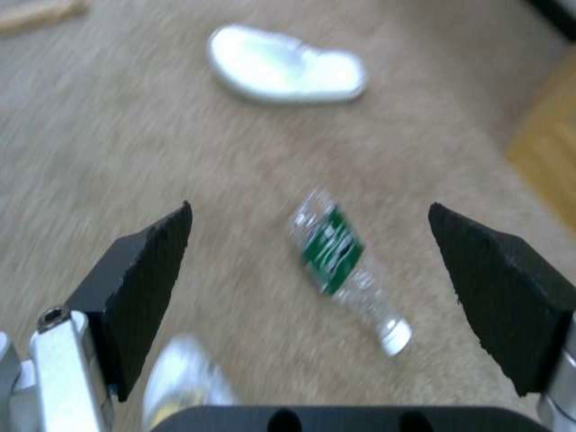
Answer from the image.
> I'd like the distance from the camera to the bottle at pixel column 342, row 270. Give it in inches. A rough figure will do.
About 13 inches.
> What's the depth to the surface at column 386, row 98, in inches? A rough figure will do.
About 20 inches.
> Depth reading at the surface at column 534, row 63, in inches? A rough figure will do.
About 28 inches.
> How far off is the surface at column 168, row 153 from the bottle at pixel column 342, row 270, in inches? A rough figure will do.
About 9 inches.
> Estimate the true distance between the surface at column 48, row 195 and the surface at column 534, row 63. Give it in inches. A rough figure will do.
About 39 inches.
> From the surface at column 387, row 288, how far is the surface at column 386, row 98, in inches? A rough figure will do.
About 11 inches.
> Which one is farther, camera-wise: the surface at column 48, row 195 or the surface at column 387, row 288?
The surface at column 387, row 288.
> What's the camera's distance to the surface at column 346, row 366, in inches? A rough figure will do.
About 13 inches.
